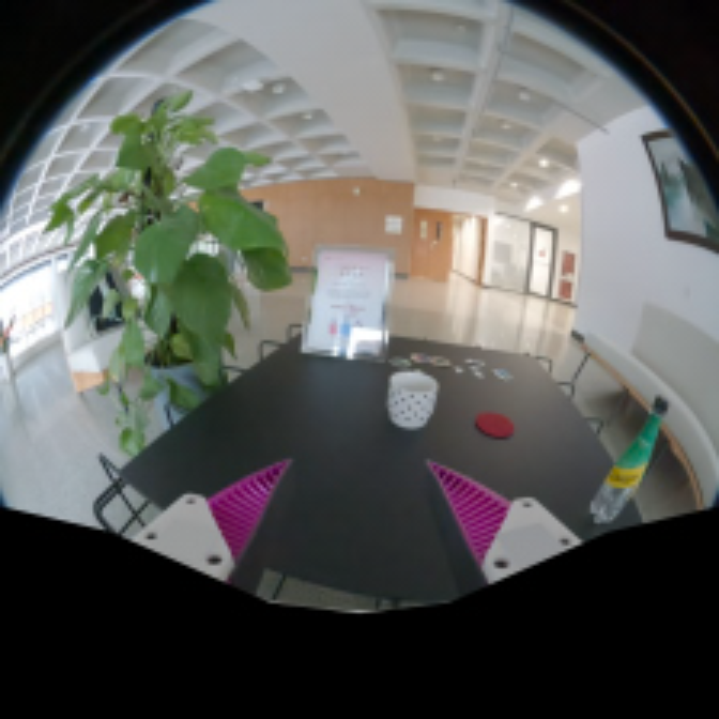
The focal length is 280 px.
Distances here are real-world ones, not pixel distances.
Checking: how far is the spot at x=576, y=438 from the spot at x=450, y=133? 4.93 metres.
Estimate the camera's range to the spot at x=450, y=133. 3.29 metres.
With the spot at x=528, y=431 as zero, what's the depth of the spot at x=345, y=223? 6.29 metres.
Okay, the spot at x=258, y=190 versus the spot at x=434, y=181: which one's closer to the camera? The spot at x=434, y=181.
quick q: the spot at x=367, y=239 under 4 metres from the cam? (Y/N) N.
